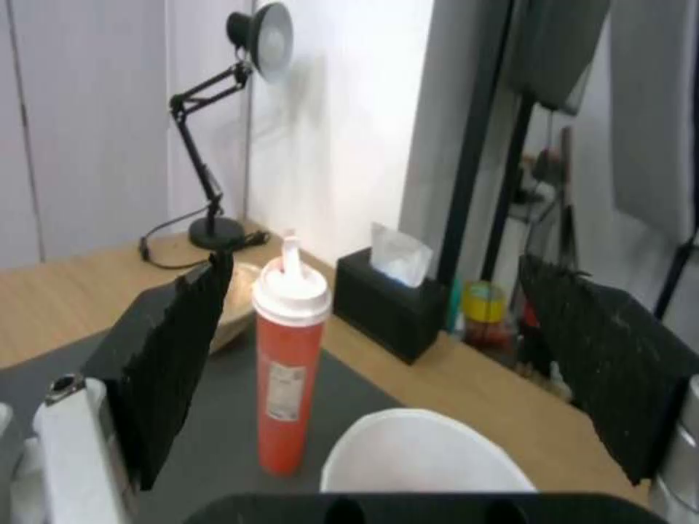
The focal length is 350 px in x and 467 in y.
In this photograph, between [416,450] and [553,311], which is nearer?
[553,311]

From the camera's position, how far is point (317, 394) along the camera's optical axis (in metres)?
0.562

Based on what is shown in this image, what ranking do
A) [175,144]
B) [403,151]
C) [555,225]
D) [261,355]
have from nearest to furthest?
[261,355] < [403,151] < [175,144] < [555,225]

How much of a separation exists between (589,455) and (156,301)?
0.693m

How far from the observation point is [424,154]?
83.8 centimetres

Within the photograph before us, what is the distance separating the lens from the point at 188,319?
3.72 inches

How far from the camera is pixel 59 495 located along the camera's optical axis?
0.054 m

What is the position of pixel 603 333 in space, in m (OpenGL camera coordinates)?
(0.063, -0.013, -0.087)

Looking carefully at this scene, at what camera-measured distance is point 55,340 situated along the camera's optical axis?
1.779 feet

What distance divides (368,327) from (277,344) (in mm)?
357

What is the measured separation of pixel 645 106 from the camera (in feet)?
4.169

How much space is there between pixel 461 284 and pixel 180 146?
0.999 metres

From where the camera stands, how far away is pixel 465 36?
0.837m

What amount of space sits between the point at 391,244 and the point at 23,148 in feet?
3.267

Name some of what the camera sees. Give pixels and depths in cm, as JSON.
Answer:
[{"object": "red cup", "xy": [288, 364], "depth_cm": 38.4}, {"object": "white bowl", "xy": [422, 450], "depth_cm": 42.9}]

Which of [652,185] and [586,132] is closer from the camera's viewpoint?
[652,185]

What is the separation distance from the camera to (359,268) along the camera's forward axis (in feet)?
2.380

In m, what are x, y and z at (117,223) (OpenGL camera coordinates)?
(-0.779, 0.098, -1.170)
